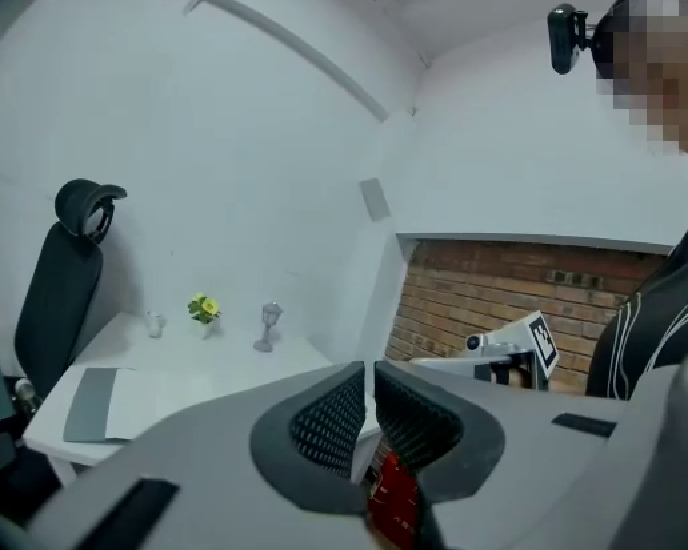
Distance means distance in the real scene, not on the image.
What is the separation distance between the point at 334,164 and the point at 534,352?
1007mm

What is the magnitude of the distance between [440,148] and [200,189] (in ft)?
3.641

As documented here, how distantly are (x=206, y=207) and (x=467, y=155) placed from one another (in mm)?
1121

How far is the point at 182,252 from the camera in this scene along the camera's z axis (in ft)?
2.034

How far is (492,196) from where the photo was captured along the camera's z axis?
2.068 ft

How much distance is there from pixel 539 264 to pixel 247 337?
3.895ft

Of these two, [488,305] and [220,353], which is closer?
[220,353]

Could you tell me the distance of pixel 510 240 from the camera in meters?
0.602

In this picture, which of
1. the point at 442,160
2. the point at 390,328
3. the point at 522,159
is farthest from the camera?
the point at 390,328

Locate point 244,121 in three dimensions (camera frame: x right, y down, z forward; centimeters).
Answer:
(-41.0, -60.1, 64.3)

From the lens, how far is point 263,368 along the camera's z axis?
598mm

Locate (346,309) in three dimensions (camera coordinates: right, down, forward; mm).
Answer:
(9, 183, 1054)

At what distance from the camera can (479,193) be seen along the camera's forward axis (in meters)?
0.675

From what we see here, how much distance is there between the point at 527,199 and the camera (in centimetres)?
52.2

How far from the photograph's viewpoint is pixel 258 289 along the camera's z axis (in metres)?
0.799

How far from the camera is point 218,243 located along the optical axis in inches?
27.08

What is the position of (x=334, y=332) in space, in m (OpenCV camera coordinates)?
(-0.055, 0.301, 1.040)

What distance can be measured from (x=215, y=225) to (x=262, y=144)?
0.374 metres

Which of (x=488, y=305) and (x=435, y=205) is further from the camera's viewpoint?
(x=435, y=205)

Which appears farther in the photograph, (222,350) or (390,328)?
(390,328)

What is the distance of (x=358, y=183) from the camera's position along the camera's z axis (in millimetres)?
993

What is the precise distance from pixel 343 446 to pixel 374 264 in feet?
3.090

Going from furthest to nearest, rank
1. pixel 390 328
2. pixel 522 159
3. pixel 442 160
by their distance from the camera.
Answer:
pixel 390 328, pixel 442 160, pixel 522 159
